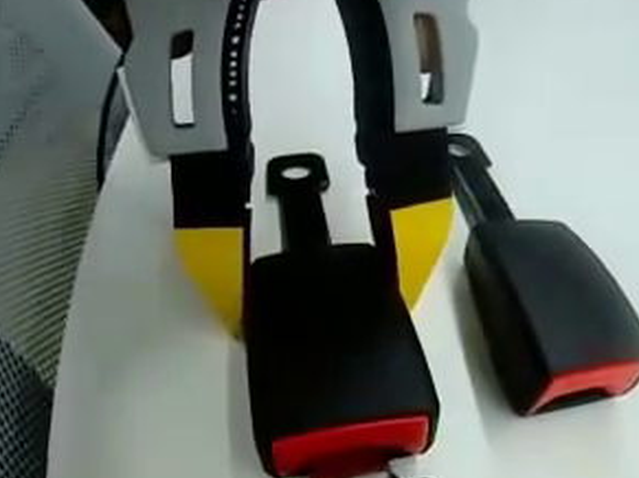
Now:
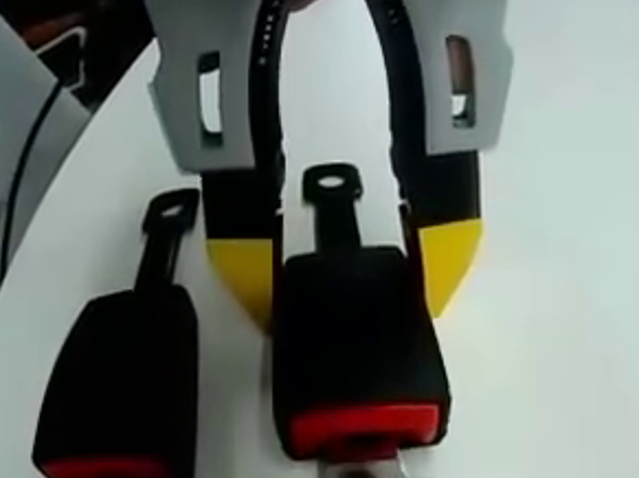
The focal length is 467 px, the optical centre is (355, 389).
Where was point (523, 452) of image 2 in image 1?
out of view
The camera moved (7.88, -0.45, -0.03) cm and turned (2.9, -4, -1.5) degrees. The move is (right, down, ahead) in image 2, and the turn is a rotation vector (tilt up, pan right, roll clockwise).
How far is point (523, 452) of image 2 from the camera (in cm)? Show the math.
In image 1: out of view, so can't triangulate
Depth ≈ 15.7 cm
